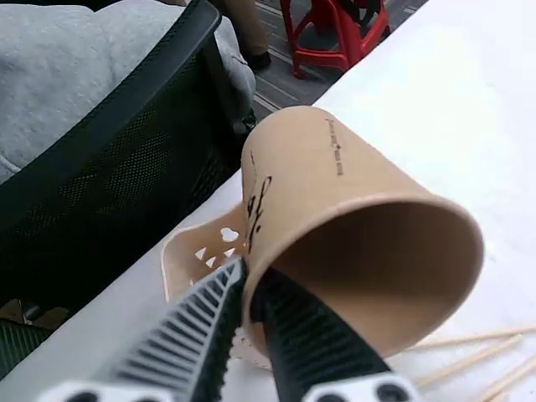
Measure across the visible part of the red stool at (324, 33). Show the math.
Real span ≈ 37.3 cm
Opposite edges: (288, 39), (387, 24)
Span in the image = √((387 - 288)² + (39 - 24)²) = 100 px
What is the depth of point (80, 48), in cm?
37.2
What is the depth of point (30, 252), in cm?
44.6
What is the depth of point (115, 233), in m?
0.503
